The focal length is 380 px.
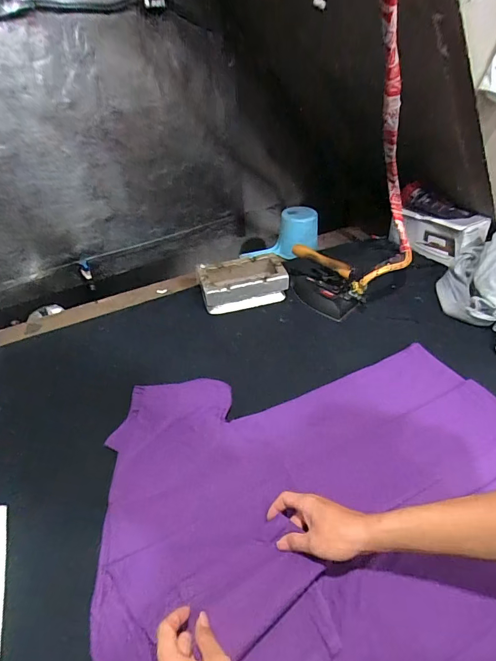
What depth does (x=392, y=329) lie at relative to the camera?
0.928 meters

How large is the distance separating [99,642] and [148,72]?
123.8 centimetres

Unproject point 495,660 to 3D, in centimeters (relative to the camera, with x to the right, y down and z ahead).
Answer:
(28.8, 38.4, 45.0)

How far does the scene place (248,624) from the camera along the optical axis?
480 mm

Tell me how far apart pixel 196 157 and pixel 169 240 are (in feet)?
0.967

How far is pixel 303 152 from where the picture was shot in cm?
123.8

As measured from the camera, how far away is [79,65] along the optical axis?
97.3 centimetres

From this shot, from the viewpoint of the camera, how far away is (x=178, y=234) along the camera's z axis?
1.404m

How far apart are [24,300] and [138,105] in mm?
700

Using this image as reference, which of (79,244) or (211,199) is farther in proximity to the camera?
(211,199)

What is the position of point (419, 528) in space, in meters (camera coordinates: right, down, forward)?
(0.202, 0.233, 0.455)

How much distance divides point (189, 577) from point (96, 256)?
1.041 meters

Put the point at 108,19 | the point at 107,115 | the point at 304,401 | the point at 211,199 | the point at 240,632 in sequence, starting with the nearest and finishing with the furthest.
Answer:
1. the point at 240,632
2. the point at 304,401
3. the point at 108,19
4. the point at 107,115
5. the point at 211,199

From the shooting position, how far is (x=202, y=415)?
0.714m

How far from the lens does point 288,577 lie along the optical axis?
0.516 metres

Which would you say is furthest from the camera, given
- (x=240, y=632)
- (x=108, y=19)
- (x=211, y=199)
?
(x=211, y=199)

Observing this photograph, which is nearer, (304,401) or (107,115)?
(304,401)

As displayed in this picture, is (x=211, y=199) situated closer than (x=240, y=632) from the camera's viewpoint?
No

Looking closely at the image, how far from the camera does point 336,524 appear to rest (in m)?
0.489

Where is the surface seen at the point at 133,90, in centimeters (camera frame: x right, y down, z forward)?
(-31.6, -66.5, 105.6)

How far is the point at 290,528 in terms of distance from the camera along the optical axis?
547 millimetres

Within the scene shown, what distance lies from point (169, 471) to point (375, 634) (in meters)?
0.356

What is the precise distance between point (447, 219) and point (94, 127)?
1.005 metres
